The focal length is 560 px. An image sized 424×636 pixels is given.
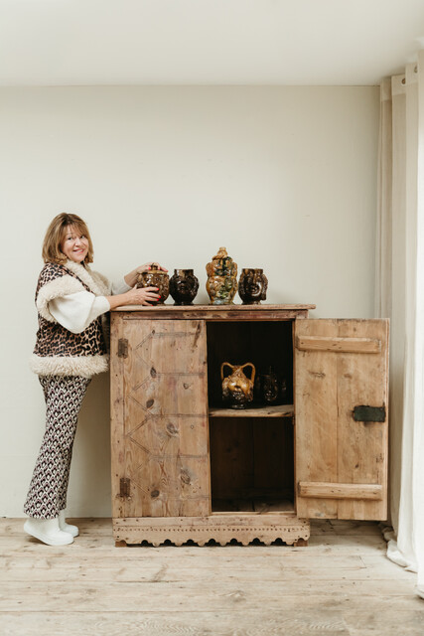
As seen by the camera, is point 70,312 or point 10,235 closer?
point 70,312

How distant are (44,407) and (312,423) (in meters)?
1.54

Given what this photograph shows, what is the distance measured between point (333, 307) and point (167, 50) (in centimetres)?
160

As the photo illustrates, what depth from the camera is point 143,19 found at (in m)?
2.43

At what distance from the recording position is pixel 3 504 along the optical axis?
3.20 m

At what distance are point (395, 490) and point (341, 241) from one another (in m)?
1.36

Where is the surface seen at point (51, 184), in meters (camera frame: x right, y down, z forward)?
(-0.91, -0.76, 3.19)

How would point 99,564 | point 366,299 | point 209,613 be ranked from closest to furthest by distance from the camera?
1. point 209,613
2. point 99,564
3. point 366,299

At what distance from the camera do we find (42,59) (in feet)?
9.29

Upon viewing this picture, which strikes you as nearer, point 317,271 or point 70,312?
point 70,312

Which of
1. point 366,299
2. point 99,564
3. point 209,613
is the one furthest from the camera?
point 366,299

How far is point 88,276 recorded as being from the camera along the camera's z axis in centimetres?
286

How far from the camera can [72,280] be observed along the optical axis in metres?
2.72

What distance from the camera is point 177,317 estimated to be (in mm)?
2736

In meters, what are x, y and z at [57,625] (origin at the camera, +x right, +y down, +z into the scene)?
(-0.57, 1.12, 2.06)

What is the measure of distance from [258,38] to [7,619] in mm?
2666

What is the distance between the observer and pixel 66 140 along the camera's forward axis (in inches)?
125

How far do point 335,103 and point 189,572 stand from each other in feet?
8.41

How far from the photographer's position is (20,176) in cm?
319

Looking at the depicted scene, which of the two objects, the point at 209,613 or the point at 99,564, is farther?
the point at 99,564

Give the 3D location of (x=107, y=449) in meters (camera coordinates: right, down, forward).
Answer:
(-0.59, 0.75, 3.20)

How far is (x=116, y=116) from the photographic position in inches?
125

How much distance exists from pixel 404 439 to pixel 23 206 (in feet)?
7.83
